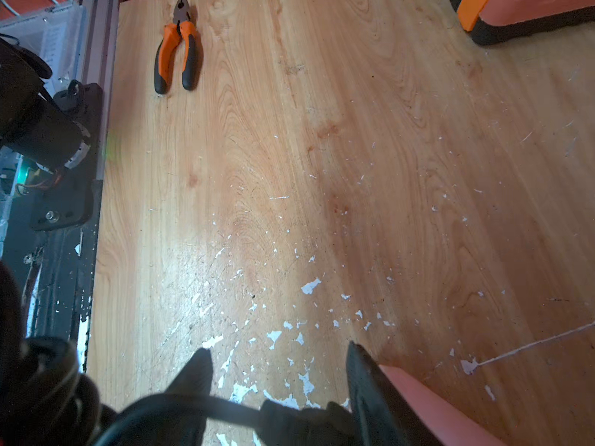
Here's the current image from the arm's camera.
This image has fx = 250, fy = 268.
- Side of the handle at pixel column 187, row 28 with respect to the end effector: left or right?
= left
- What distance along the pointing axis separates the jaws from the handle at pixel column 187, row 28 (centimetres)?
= 36.6
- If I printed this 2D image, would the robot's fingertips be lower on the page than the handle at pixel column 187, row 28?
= yes
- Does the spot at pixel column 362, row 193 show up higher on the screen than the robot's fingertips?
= yes
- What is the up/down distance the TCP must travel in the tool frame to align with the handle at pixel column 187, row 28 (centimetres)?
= up: 15.3
